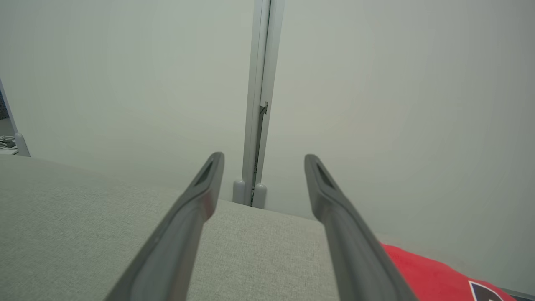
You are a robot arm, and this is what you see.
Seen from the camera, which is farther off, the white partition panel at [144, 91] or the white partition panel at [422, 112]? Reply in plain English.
The white partition panel at [144, 91] is further.
